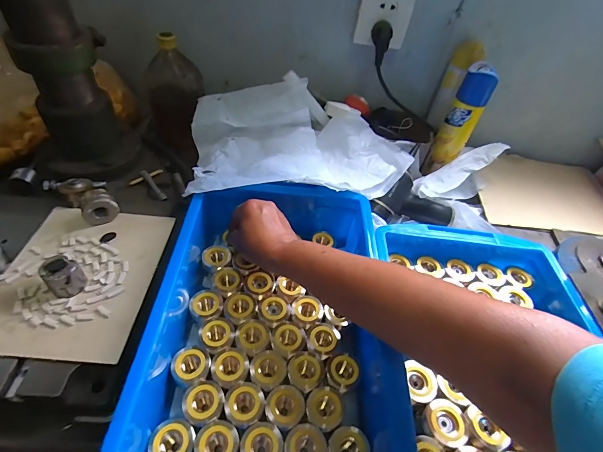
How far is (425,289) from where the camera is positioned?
0.265 metres

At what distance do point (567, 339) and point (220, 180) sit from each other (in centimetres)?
39.5

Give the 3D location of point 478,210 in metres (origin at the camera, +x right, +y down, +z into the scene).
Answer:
(0.328, -0.029, 0.618)

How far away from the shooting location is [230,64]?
65.6 cm

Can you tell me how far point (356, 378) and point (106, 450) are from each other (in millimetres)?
244

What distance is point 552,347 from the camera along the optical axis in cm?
20.7

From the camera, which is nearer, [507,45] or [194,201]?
[194,201]

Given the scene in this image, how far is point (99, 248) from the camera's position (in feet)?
1.341

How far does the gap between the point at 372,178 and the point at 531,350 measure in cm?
36.2

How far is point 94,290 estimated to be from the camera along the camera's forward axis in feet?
1.207

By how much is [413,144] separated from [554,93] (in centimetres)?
37.6

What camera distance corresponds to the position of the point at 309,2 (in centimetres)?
55.6

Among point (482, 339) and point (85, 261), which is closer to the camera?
point (482, 339)

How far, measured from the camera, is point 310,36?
0.593m

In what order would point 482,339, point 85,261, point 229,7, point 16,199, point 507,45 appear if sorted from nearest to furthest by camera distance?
point 482,339
point 85,261
point 16,199
point 229,7
point 507,45

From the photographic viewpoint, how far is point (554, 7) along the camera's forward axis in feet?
1.963

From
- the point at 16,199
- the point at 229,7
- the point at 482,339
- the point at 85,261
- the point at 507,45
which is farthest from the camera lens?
the point at 507,45

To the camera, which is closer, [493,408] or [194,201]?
[493,408]

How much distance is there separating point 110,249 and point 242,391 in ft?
0.766

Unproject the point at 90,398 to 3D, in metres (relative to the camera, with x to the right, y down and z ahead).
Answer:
(-0.203, 0.166, 0.323)

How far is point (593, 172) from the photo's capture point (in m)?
0.761

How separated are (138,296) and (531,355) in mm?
364

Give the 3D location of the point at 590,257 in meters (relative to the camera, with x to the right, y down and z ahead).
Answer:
(0.431, 0.046, 0.498)
